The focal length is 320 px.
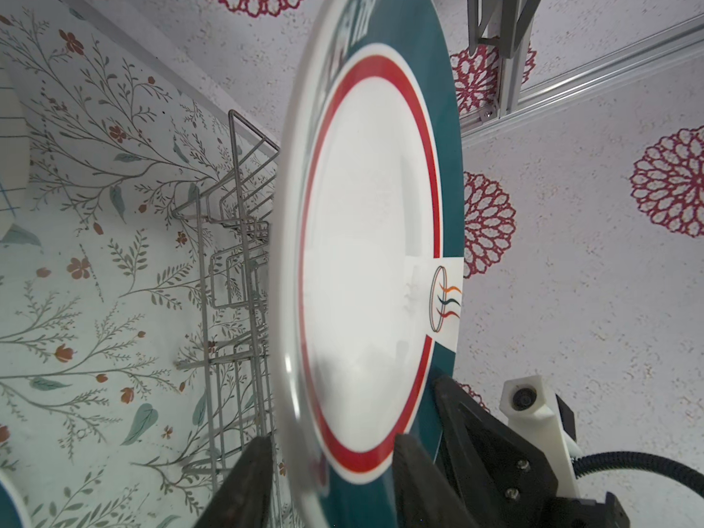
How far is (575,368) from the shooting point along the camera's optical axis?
1.851 ft

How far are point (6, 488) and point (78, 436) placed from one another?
0.057m

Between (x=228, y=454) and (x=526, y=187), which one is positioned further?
(x=526, y=187)

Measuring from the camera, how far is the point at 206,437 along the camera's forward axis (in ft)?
1.009

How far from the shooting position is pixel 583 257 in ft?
1.896

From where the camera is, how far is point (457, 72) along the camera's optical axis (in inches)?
21.23

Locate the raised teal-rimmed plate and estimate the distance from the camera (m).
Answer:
(368,263), 0.148 m

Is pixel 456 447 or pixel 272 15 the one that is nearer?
pixel 456 447

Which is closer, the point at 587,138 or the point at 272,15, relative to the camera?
the point at 272,15

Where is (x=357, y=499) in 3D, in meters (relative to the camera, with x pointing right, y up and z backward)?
(0.002, -0.079, -0.114)

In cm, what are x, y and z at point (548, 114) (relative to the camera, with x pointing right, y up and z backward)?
(36.8, 26.3, -62.4)

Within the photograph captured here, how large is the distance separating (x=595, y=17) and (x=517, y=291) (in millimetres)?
408

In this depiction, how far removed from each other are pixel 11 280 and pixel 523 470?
0.329 meters

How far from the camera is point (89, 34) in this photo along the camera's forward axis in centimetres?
29.9

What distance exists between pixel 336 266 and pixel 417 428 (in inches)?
3.66

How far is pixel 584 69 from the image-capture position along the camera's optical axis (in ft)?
1.898

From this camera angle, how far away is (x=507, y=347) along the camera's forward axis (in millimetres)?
609

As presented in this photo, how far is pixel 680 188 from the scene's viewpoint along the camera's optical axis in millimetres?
536
